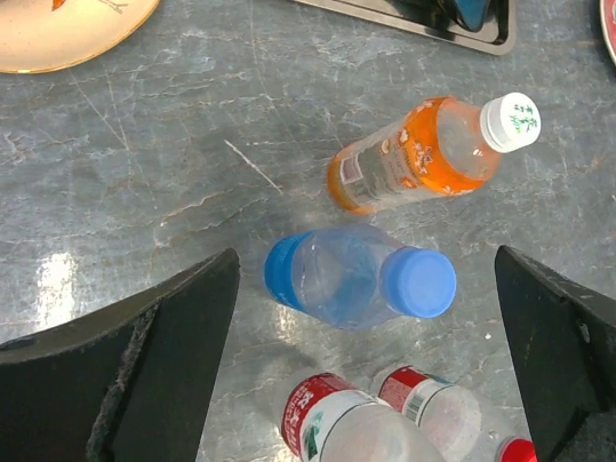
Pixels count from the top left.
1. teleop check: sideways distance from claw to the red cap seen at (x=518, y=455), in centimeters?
Roughly 9.6 centimeters to the right.
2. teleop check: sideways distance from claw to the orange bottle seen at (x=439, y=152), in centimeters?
Roughly 4.3 centimeters to the right.
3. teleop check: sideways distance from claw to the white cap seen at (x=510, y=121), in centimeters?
Roughly 7.5 centimeters to the right.
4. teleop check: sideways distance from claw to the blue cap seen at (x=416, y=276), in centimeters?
Roughly 2.2 centimeters to the right.
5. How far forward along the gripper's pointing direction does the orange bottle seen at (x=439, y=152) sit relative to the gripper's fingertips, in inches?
About 4.4 inches along the axis.
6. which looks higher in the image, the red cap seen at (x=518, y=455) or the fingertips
In the image, the fingertips appear higher than the red cap seen at (x=518, y=455).
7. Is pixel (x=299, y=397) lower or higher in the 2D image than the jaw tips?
Pixel (x=299, y=397) is lower in the 2D image.
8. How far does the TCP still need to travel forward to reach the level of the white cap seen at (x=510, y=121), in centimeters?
10.1 centimeters more.
